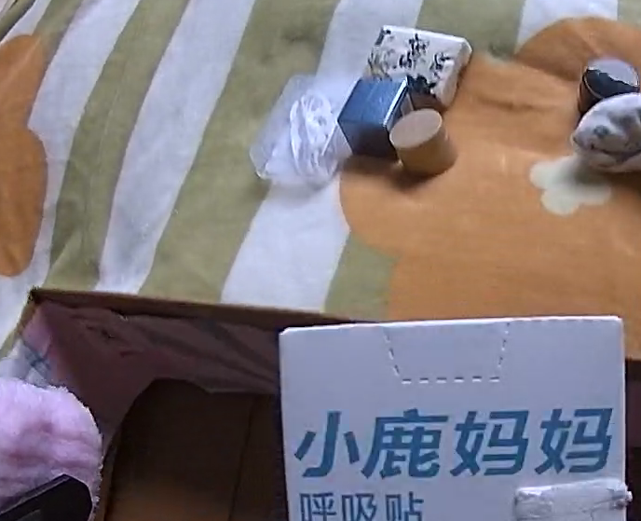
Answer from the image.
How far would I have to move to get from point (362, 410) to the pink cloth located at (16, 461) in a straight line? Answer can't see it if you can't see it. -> 12.8 cm
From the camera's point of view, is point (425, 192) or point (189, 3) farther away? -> point (189, 3)
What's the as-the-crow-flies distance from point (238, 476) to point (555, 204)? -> 21.2 cm
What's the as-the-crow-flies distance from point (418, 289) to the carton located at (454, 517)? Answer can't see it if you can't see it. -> 19.5 cm
